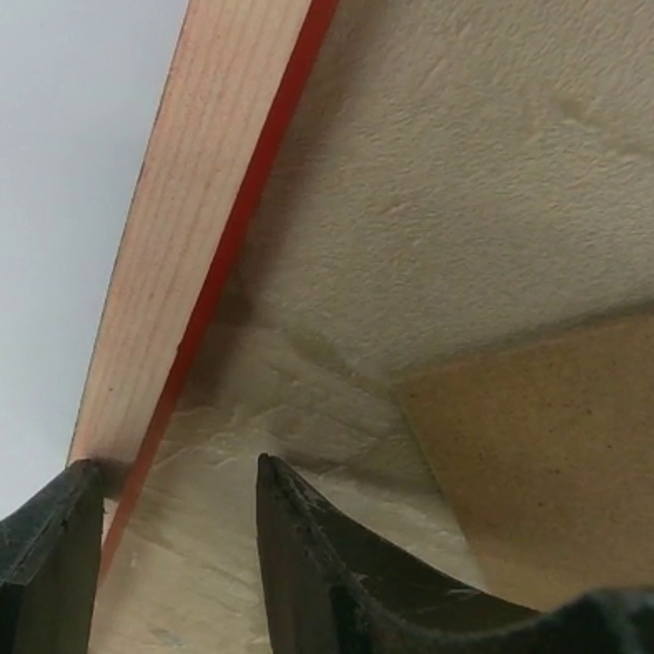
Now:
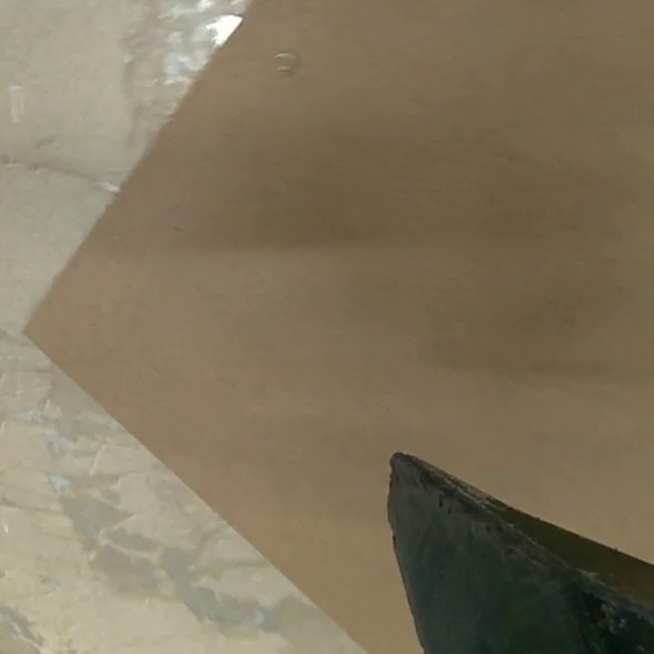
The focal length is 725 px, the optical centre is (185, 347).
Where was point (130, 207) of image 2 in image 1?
out of view
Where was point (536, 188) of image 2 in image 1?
out of view
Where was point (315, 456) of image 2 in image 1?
out of view
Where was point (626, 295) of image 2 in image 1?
out of view
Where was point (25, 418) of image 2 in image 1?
hidden
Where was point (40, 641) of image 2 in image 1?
out of view
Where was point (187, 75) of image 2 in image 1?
out of view
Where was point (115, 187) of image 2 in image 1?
out of view
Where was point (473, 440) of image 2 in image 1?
out of view
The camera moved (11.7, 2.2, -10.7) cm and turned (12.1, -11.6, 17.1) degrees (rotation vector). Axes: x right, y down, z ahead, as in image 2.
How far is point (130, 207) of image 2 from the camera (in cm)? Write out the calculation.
In image 1: out of view, so can't triangulate
Depth by eye ~ 19.3 cm
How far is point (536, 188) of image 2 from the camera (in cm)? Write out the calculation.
In image 1: out of view, so can't triangulate
Depth by eye ~ 15.1 cm
